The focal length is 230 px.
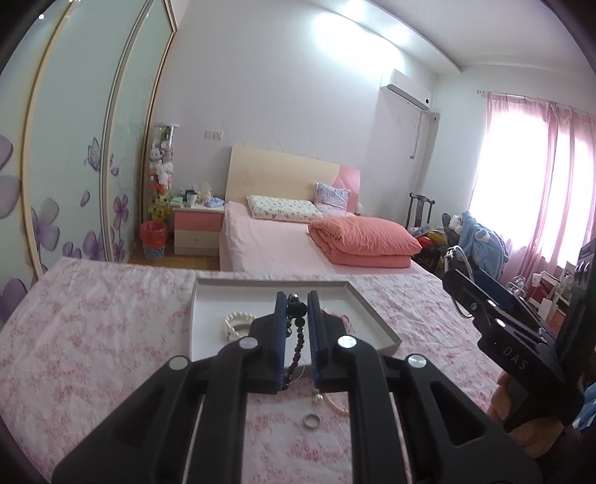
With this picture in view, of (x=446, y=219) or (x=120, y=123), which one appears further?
(x=446, y=219)

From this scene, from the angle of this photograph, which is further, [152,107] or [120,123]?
[152,107]

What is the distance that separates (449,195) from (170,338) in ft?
10.481

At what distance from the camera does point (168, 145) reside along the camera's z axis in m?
1.659

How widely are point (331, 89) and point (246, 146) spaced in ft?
3.787

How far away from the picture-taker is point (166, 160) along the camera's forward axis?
1.708 m

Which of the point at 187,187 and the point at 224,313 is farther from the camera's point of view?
the point at 187,187

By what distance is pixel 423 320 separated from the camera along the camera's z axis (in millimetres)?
456

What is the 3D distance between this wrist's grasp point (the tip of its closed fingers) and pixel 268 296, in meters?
0.322

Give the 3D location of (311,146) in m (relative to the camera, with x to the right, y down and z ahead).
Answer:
(0.155, -1.037, 2.309)

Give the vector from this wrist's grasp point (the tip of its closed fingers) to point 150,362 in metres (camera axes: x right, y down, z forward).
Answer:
(-0.198, 0.127, 0.100)

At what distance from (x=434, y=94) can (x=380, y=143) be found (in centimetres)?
149.4

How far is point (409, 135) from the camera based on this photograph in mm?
2663

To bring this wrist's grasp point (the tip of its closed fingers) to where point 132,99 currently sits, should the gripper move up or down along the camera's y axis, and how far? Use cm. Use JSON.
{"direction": "up", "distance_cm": 111.4}

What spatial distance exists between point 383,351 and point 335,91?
2.610 meters

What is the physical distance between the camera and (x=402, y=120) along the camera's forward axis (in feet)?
8.296

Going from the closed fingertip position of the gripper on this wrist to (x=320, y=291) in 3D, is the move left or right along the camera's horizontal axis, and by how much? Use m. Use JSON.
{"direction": "right", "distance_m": 0.050}

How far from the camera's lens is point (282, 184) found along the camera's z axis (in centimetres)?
229.8

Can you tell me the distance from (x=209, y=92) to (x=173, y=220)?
1287 millimetres

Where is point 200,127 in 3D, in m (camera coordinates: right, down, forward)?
(-0.925, -1.114, 1.861)

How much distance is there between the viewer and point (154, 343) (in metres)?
0.263

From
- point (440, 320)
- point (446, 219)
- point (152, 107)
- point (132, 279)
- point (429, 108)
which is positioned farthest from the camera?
point (429, 108)

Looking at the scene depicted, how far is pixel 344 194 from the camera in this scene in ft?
8.083

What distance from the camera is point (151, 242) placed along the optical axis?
1.663 m

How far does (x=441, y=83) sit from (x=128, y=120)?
3.960 m

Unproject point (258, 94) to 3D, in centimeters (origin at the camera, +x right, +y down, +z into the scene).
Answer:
(-38.5, -147.1, 190.8)

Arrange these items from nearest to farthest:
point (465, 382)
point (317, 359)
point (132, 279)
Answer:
point (317, 359)
point (465, 382)
point (132, 279)
